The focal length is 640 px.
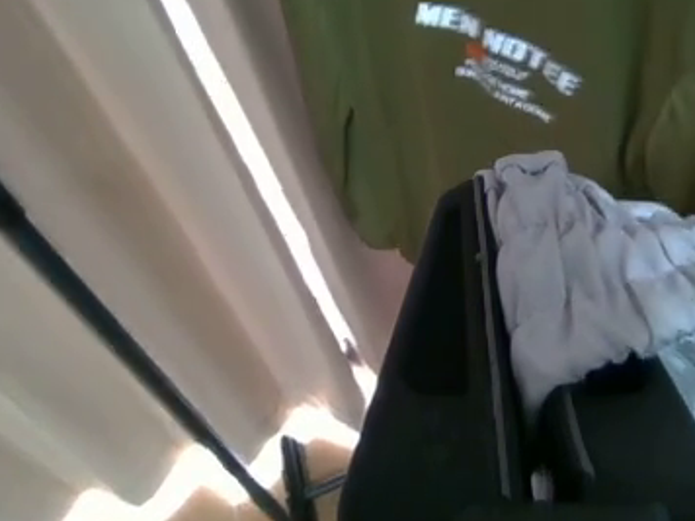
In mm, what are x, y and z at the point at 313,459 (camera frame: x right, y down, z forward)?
(-54, 342, 1145)

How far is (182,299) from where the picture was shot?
89.5 centimetres

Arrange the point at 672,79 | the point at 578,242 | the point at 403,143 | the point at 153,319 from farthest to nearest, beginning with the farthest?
the point at 153,319
the point at 403,143
the point at 672,79
the point at 578,242

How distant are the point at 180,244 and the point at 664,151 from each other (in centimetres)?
61.7

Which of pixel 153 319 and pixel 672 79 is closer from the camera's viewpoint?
pixel 672 79

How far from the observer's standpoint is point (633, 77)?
391 millimetres

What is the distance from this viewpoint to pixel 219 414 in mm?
1059

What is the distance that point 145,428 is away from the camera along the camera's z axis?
107.1cm

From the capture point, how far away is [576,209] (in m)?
0.101

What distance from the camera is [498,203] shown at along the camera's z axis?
0.109 m

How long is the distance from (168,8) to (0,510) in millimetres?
878

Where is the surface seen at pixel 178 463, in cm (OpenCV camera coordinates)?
(-27.8, 34.2, 116.0)

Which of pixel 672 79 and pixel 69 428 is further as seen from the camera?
pixel 69 428

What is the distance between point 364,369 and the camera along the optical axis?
3.399ft

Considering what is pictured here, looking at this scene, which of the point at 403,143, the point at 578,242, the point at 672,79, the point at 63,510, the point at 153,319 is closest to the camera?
the point at 578,242

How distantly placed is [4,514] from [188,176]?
706 millimetres

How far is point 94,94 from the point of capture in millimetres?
687

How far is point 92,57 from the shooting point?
25.36 inches

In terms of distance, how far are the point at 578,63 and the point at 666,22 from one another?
0.079 metres

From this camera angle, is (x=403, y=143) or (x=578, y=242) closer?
(x=578, y=242)

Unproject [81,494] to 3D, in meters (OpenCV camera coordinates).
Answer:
(-0.432, 0.386, 1.159)

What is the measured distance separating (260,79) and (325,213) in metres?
0.198

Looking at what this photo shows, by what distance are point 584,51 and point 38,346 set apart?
752mm
